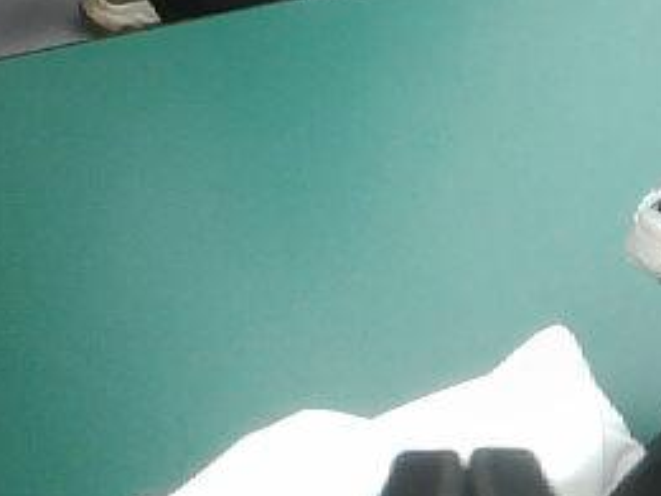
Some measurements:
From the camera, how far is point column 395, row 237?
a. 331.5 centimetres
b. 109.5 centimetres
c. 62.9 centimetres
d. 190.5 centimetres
c.
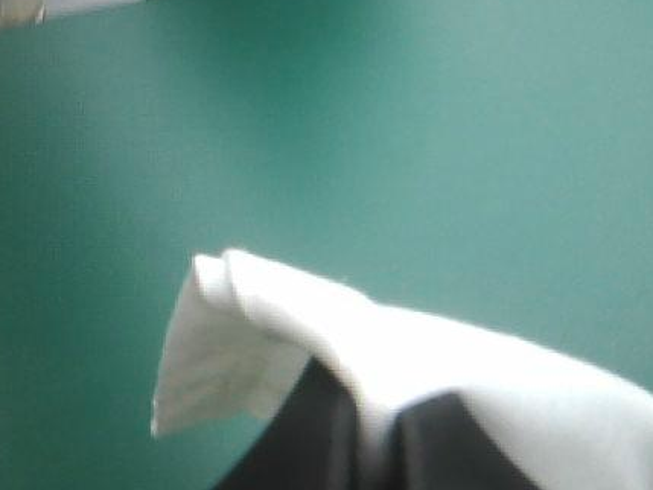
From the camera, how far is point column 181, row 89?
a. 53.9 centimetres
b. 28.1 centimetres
a.
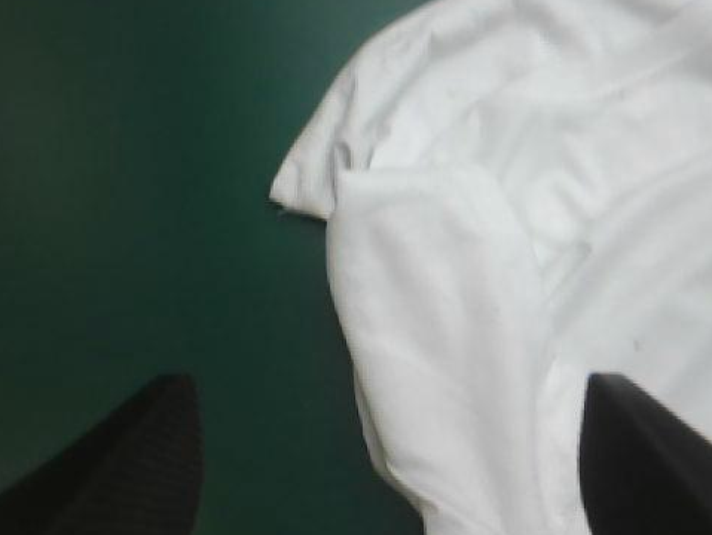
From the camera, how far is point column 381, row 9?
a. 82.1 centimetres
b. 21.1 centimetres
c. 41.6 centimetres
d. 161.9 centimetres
c.
